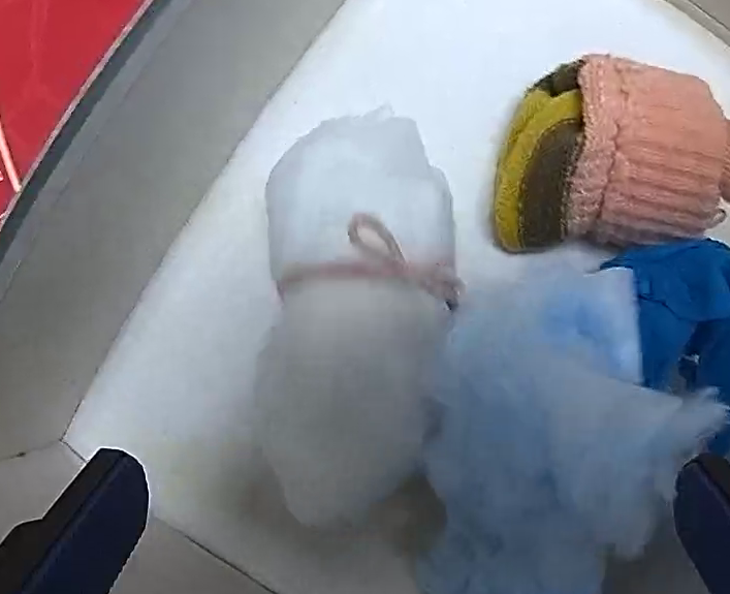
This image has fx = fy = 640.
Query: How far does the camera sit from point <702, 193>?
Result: Approximately 16.6 centimetres.
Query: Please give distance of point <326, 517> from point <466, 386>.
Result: Estimated: 5.5 centimetres.
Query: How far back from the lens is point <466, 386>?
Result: 14.7 centimetres or so.
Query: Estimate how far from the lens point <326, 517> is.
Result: Approximately 16.6 centimetres.
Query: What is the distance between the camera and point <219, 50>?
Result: The camera is 17.1 centimetres from point <219, 50>.
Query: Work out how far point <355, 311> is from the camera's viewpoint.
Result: Maybe 16.7 centimetres.
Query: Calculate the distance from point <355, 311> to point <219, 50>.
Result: My estimate is 8.5 centimetres.
